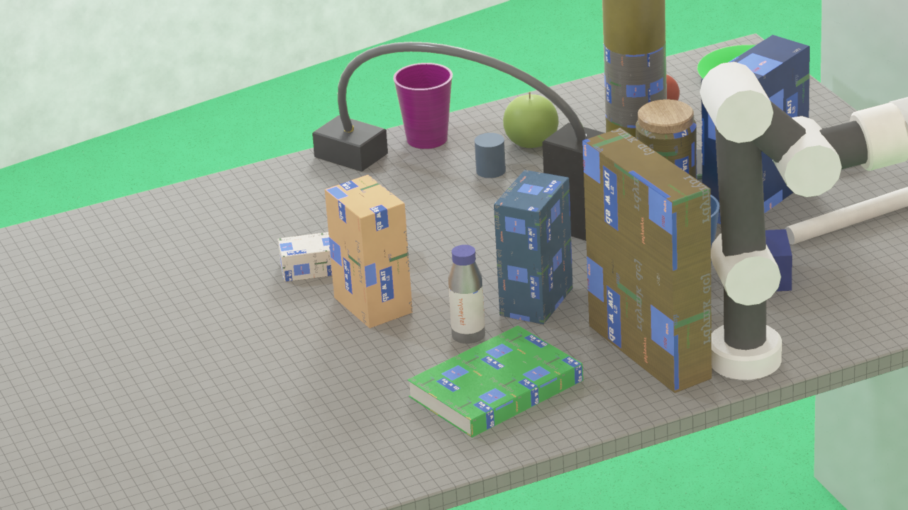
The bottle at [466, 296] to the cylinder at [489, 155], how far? ~1.4 feet
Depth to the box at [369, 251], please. ~11.3 feet
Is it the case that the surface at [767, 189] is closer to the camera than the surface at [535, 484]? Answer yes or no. yes
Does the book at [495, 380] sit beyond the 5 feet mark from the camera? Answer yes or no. yes
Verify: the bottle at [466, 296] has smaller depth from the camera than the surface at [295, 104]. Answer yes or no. yes
